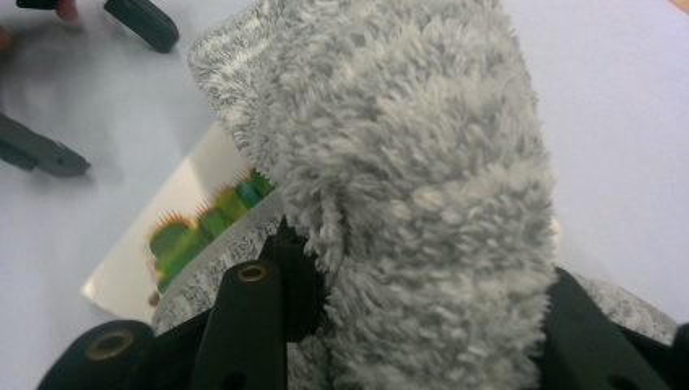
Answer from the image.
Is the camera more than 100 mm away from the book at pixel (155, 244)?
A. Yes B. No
A
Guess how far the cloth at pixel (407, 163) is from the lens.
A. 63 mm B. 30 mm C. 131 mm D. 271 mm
A
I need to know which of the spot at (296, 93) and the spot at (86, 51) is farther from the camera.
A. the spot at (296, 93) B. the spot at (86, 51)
B
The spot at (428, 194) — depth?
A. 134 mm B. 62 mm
B
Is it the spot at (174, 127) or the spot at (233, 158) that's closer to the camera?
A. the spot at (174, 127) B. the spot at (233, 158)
B
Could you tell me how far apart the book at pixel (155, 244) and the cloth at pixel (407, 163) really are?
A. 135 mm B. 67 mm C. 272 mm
A
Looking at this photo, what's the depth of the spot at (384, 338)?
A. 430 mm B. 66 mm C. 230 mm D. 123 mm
B
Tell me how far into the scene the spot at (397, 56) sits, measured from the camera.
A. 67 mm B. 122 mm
A
